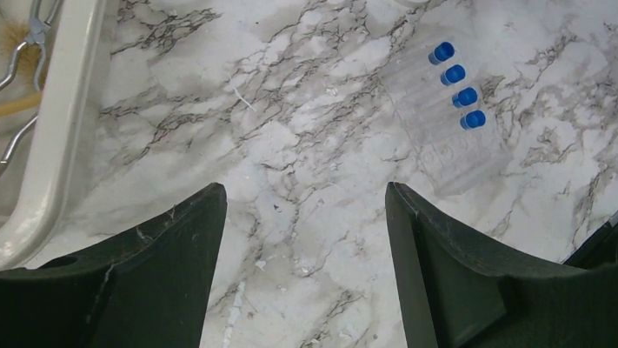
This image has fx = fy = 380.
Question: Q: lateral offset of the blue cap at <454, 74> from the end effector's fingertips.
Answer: right 10.6 centimetres

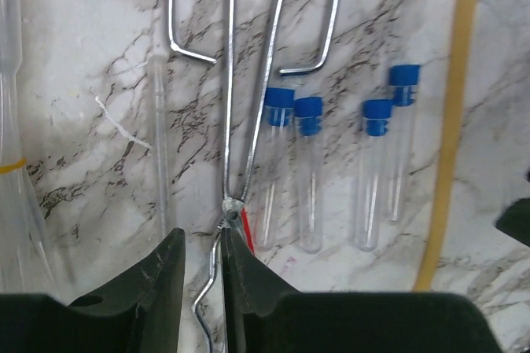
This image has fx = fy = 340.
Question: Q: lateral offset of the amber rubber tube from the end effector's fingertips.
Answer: right 12.7 centimetres

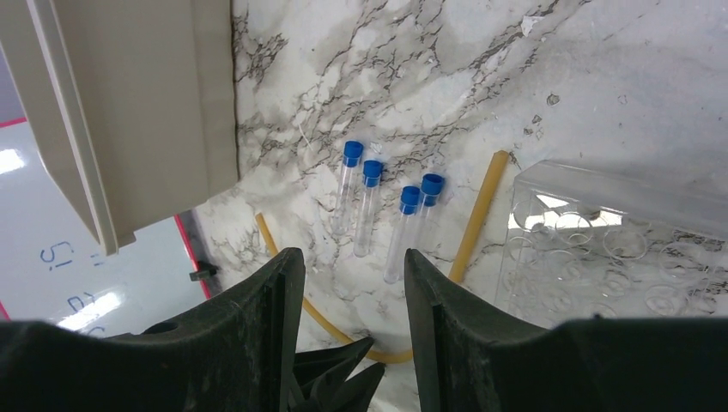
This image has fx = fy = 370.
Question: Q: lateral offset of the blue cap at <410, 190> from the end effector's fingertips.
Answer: right 3.5 centimetres

